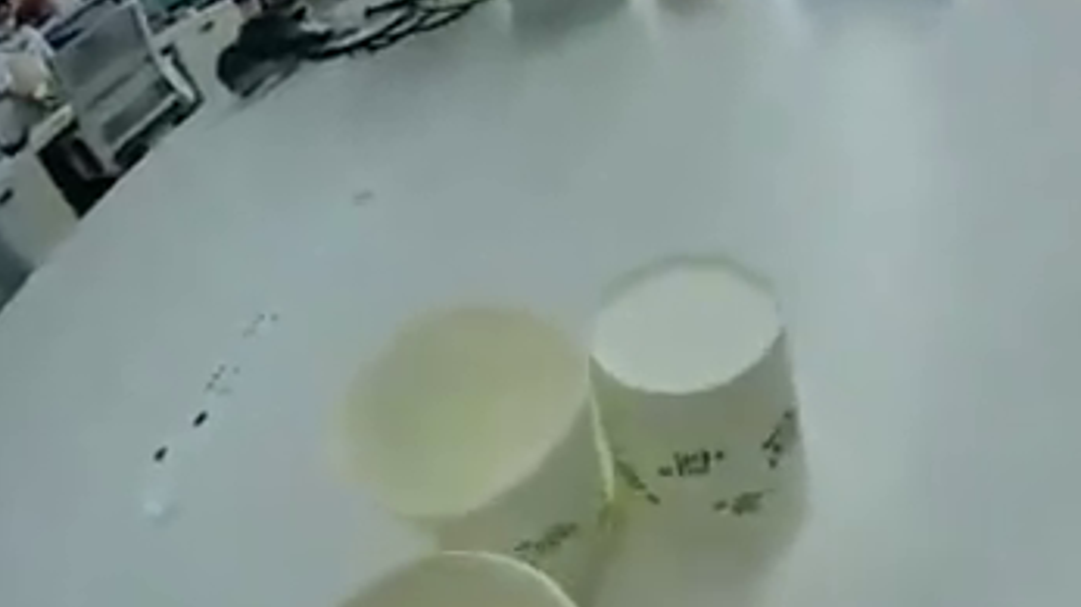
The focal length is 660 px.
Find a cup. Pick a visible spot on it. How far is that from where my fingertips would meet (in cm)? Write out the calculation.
Where the fingertips would meet: pixel (589, 603), depth ~ 12.4 cm
Cup: pixel (696, 390), depth ~ 15.5 cm
Ahead = object depth - fingertip depth = 15.5 - 12.4 = 3.1 cm
Right of the fingertips ~ 2.5 cm
Down from the fingertips ~ -4.1 cm
Straight-line distance = sqrt(ahead**2 + right**2 + down**2) = sqrt(3.1**2 + 2.5**2 + (-4.1)**2) = 5.7 cm
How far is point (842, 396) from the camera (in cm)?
24.2
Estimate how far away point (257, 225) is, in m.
0.467
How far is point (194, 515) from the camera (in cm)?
27.5
